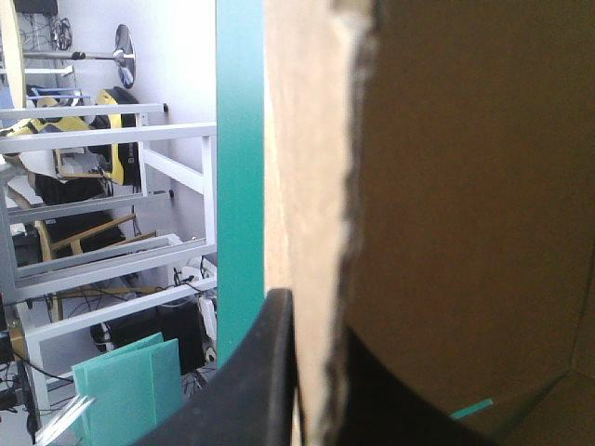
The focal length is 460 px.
The depth of pixel (134, 321) is 8.6 ft.
The distance from the camera to pixel (204, 423) is 0.2 ft.
Measured point to point, pixel (191, 345) and pixel (134, 321) are 1.3 ft apart.
Checking pixel (191, 345) against pixel (21, 391), the farther from the camera turns out to be pixel (191, 345).
The depth at pixel (257, 248) is 1.8 ft.
